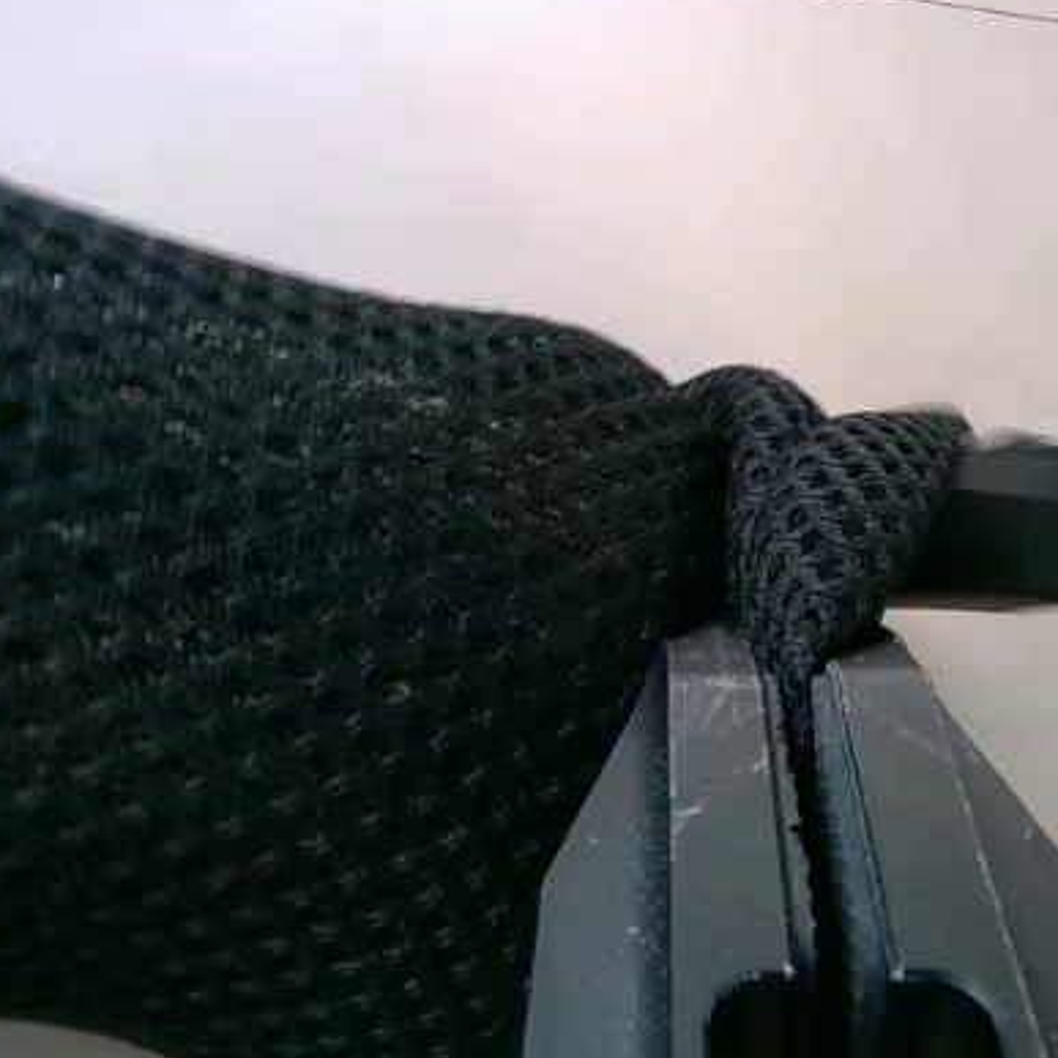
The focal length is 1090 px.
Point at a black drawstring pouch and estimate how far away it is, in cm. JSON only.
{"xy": [258, 739], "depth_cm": 7.6}
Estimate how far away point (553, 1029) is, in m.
0.054
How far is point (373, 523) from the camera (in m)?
0.087
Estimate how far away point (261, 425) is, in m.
0.094
